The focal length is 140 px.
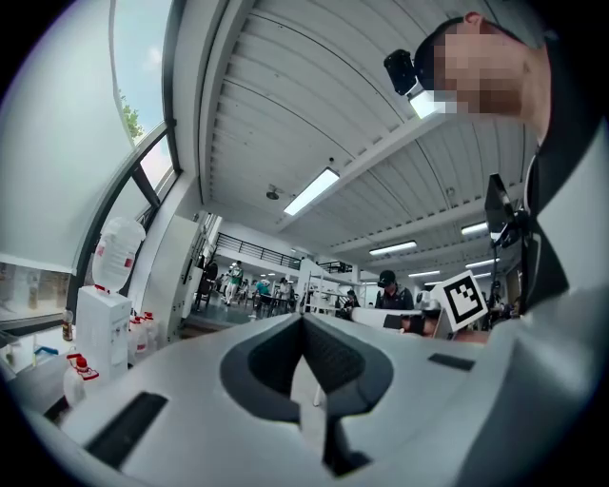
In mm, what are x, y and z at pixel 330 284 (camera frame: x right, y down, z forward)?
(907, 1336, 4565)

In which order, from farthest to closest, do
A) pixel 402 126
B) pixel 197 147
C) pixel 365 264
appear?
1. pixel 365 264
2. pixel 197 147
3. pixel 402 126

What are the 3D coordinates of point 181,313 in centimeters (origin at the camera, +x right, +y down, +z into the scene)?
(-205.2, 117.2, 186.0)

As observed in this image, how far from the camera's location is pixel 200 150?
153.1 cm

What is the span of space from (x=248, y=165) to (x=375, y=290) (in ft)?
18.45

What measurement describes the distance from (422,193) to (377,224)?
3.856 ft

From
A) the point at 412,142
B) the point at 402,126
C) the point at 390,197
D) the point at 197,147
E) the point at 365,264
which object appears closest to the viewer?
the point at 402,126

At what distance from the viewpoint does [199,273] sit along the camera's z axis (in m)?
2.43

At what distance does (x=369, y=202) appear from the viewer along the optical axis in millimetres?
2352

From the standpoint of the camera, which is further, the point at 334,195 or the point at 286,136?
the point at 334,195

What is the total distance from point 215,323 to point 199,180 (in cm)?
282.8

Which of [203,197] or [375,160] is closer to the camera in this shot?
[375,160]

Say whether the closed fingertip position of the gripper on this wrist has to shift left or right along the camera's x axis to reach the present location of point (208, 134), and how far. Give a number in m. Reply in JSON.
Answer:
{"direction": "left", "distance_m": 1.208}

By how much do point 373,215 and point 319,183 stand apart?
158.1cm

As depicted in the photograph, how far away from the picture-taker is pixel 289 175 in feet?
6.90

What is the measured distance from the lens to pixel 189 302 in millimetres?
2188

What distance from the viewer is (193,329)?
2052mm

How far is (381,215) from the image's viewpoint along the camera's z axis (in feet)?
8.61

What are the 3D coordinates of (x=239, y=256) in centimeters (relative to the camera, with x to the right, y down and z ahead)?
(-237.9, 45.6, 511.7)

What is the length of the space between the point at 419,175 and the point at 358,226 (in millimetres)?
1731

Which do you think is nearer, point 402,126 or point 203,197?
point 402,126

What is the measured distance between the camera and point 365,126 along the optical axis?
121.5 cm

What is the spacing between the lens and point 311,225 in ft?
11.50

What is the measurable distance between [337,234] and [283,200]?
1.73m

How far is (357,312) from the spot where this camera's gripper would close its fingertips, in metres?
0.11

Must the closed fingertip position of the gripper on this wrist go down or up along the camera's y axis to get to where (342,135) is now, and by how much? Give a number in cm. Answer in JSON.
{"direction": "up", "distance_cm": 129.5}

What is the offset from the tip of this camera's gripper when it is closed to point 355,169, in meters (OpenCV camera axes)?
(0.633, -0.965, 1.477)
